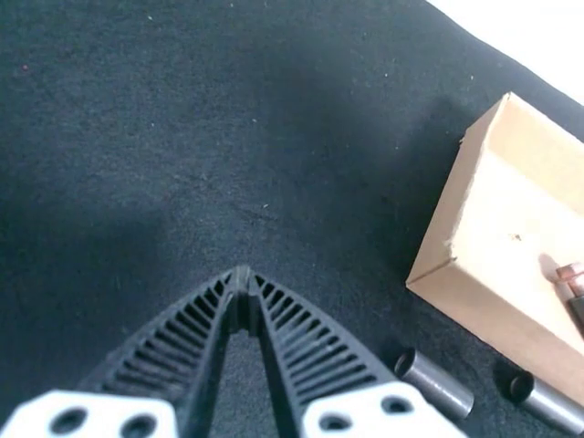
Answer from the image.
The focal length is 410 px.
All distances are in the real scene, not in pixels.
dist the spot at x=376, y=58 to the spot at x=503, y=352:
22.2cm
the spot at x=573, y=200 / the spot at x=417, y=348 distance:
18.2cm
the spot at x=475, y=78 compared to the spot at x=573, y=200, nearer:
the spot at x=573, y=200
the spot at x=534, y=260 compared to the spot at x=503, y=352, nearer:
the spot at x=503, y=352
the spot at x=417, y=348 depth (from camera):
21.4cm
